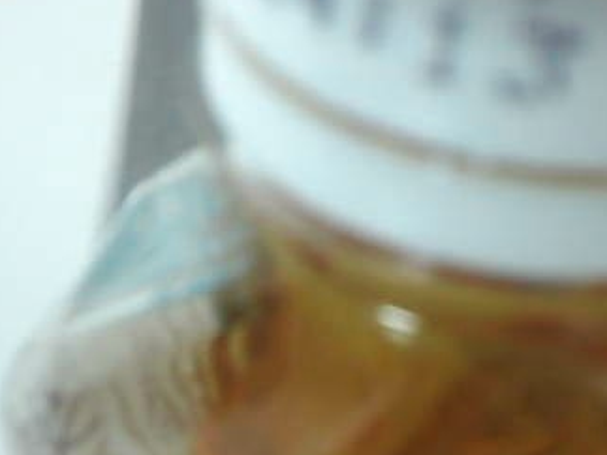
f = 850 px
estimated depth of the spot at 292,401 (millimetres):
200
the spot at 589,196 vs the spot at 233,393 closest:
spot at 233,393
the spot at 350,241 depth (from camera) (millimetres):
258
the spot at 476,307 / the spot at 292,401 distance (millimetres):
62
sensor-to-spot at 476,307 distance (millimetres):
232
the spot at 519,314 distance to camera (millimetres):
229
